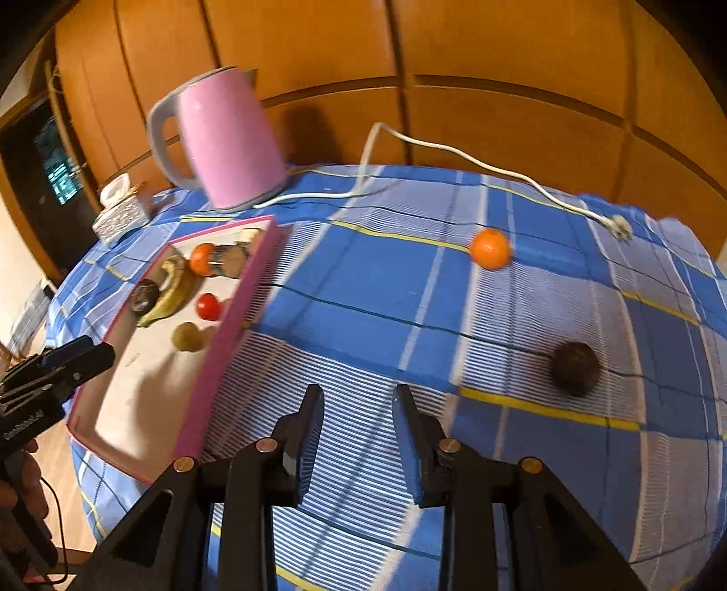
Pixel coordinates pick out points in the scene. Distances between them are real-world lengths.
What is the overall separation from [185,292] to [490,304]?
30.9cm

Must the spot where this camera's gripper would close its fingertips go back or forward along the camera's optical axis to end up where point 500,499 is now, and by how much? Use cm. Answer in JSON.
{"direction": "back", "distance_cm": 7.0}

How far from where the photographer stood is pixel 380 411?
173mm

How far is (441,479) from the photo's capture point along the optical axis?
0.212 feet

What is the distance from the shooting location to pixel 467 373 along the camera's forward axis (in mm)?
183

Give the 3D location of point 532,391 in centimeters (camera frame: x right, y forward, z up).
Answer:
(12.2, 16.3, -5.2)

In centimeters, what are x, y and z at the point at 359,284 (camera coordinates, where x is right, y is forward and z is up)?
(0.2, 25.2, 3.0)

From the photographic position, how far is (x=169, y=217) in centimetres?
48.8

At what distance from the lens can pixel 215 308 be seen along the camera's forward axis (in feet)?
0.77

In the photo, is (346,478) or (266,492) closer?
(266,492)

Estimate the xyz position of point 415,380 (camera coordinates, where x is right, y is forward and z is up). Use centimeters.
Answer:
(3.9, 18.5, -4.3)

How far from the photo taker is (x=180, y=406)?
18.7 centimetres

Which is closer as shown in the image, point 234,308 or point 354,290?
point 234,308

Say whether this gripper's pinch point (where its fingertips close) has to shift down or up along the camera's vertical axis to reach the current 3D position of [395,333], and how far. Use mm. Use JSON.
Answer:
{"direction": "up", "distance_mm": 24}

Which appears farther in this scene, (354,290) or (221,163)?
(221,163)

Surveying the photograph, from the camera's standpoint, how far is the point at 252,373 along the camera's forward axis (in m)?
0.20

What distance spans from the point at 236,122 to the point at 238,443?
0.40 m

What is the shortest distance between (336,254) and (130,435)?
0.27 metres

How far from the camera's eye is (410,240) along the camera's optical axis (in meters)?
0.28

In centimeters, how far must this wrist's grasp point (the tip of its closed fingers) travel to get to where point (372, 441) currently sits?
5.1

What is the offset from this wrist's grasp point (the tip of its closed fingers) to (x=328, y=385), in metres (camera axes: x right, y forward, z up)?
(-0.021, 0.060, -0.010)

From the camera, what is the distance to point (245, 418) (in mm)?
176

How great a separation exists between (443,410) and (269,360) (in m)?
0.13

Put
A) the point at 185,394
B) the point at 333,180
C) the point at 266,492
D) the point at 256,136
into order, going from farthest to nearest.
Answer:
the point at 333,180 > the point at 256,136 > the point at 185,394 > the point at 266,492

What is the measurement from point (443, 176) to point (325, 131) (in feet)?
0.79

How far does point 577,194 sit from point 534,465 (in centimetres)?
49.0

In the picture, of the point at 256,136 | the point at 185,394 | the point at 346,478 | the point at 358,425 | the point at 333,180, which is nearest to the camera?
the point at 346,478
